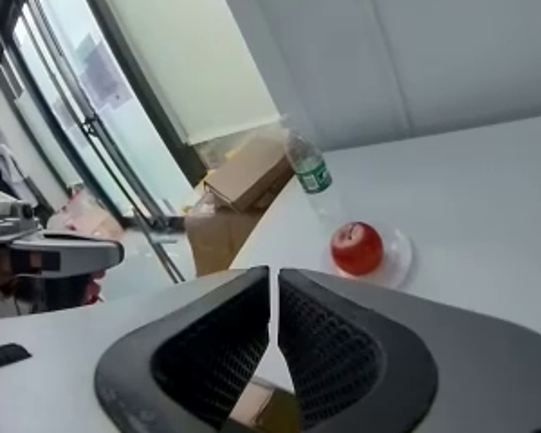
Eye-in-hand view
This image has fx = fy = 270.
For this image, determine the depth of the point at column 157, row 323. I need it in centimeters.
7.7
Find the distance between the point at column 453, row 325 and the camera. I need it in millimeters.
68
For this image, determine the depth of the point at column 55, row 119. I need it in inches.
78.8
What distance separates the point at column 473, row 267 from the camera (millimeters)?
333
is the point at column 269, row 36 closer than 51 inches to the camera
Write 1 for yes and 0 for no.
1
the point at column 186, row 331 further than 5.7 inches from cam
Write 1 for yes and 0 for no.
0
